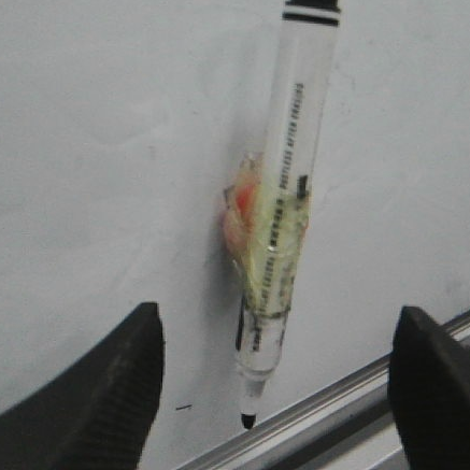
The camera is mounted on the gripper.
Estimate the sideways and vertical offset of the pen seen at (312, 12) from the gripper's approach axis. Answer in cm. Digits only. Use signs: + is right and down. [0.9, -6.7]
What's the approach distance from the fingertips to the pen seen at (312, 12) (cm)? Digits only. 4.2
